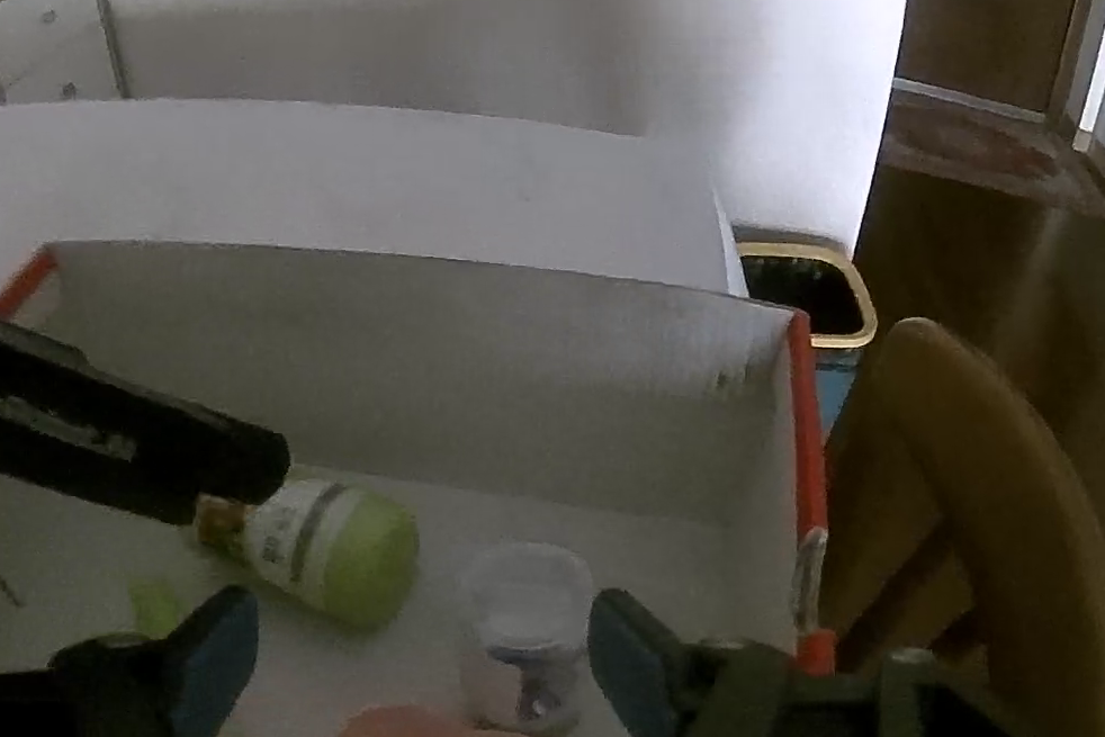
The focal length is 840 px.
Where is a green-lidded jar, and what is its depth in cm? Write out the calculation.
Location: (341, 547)
Edges: (282, 589), (340, 482)
Size in the image = √((340 − 282)² + (589 − 482)²) = 122 px
True size ≈ 4.0 cm
Distance from the camera = focal length × true size ÷ size in the image = 840 × 4.0 ÷ 122 = 27.5 cm
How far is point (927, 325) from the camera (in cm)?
35.5
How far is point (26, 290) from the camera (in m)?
0.275
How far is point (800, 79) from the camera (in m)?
1.013
